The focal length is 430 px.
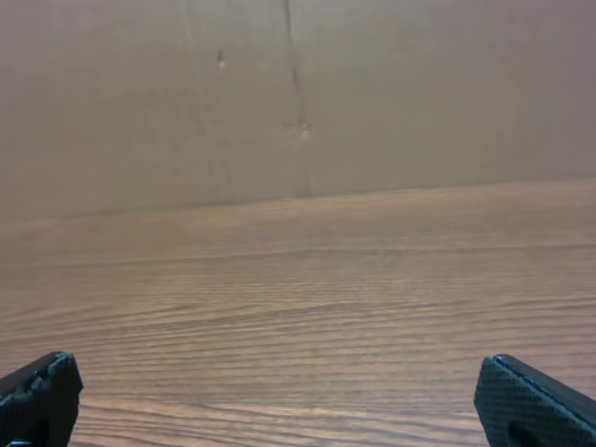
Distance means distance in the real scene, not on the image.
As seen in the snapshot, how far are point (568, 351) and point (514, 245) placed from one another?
0.152 metres

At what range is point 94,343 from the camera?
0.406 metres

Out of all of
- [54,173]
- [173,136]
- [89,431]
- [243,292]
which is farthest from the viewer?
[54,173]

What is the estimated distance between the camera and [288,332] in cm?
38.5

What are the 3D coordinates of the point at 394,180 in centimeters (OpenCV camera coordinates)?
(13.7, -6.2, 62.0)

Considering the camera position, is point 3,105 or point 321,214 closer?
point 321,214

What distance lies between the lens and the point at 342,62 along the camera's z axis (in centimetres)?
56.4

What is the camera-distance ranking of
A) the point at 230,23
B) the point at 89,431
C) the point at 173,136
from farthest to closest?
the point at 173,136, the point at 230,23, the point at 89,431

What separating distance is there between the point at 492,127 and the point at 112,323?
0.519 m

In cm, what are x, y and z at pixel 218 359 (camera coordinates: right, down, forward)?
(-6.8, 11.6, 36.6)

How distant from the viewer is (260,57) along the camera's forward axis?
573 mm

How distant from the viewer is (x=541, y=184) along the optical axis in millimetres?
574

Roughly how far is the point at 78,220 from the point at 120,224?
10.2 cm

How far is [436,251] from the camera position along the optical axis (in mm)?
467

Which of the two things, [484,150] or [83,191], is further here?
[83,191]

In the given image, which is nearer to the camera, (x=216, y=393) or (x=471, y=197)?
(x=216, y=393)

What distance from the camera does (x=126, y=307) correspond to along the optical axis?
17.88 inches

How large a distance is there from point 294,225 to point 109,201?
340 millimetres

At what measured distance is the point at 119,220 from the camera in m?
0.678

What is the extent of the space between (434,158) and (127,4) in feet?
1.532

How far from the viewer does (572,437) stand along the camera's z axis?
6.9 centimetres

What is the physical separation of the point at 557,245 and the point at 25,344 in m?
0.547

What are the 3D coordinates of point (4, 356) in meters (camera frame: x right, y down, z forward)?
(-0.288, 0.131, 0.406)
